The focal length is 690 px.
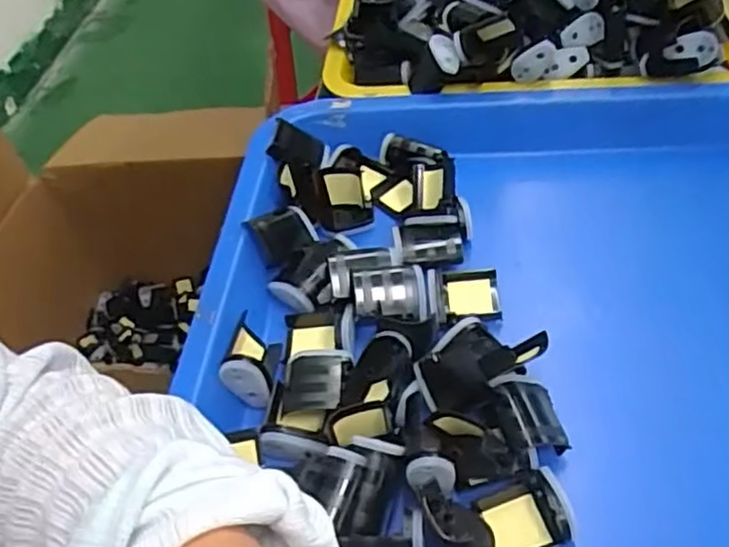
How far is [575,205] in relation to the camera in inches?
19.11

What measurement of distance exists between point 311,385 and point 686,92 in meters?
0.323

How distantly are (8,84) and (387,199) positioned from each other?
189.2cm

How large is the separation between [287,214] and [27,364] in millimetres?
177

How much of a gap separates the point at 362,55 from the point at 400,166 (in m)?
0.114

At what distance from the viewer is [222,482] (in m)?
0.247

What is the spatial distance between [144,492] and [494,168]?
33.7cm

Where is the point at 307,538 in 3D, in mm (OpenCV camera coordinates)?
(-19, 96, 252)

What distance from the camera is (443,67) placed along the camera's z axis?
47.2 cm

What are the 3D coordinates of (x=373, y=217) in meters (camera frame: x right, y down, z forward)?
(0.009, -0.037, 0.455)

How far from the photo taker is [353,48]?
537mm

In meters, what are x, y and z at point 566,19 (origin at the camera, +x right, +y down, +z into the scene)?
(0.151, -0.186, 0.488)

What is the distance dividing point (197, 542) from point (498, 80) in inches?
15.29

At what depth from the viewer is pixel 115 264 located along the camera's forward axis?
4.155 feet

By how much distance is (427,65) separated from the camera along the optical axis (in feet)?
1.603

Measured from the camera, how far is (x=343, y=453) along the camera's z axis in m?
0.304

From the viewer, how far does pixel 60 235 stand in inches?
48.35

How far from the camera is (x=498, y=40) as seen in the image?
487 mm
